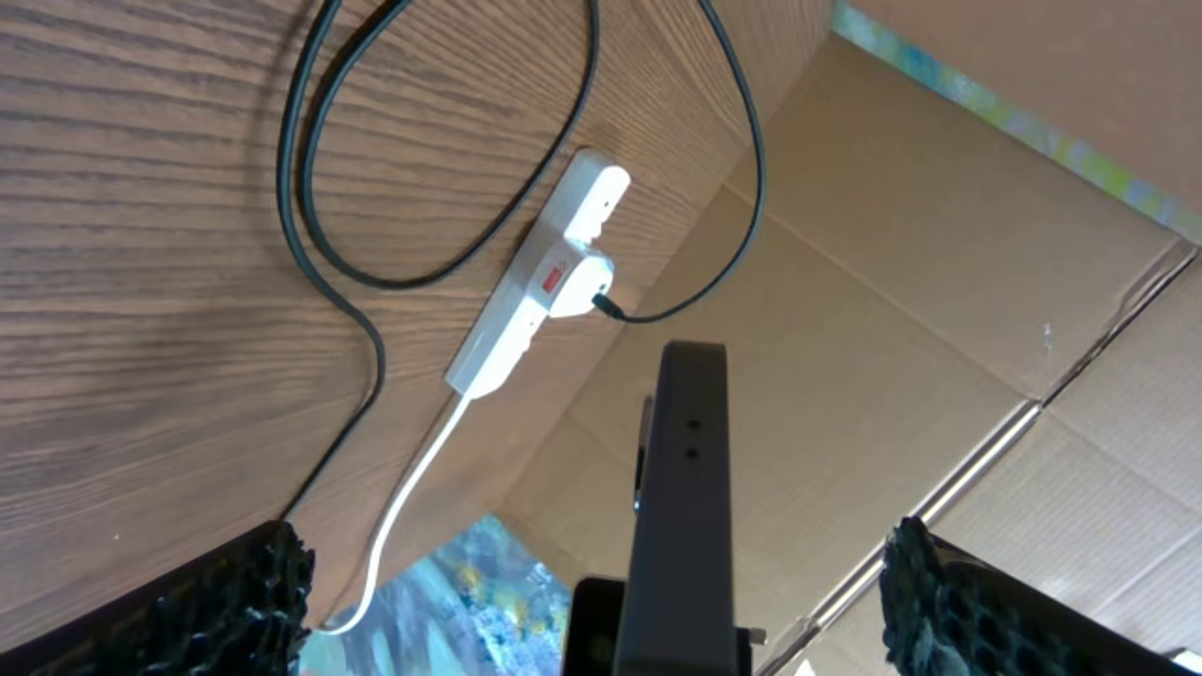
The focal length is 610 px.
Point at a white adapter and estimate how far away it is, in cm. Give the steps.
Location: (560, 271)
Edges: (512, 264), (588, 308)
Size in pixels = sqrt((588 - 512)**2 + (308 - 264)**2) = 88 px
True size ~ 6.2 cm
Distance = focal length * true size / size in pixels = 610 * 6.2 / 88 = 43.0 cm
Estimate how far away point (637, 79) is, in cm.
40.7
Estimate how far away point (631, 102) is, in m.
0.424
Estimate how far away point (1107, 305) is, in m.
0.628
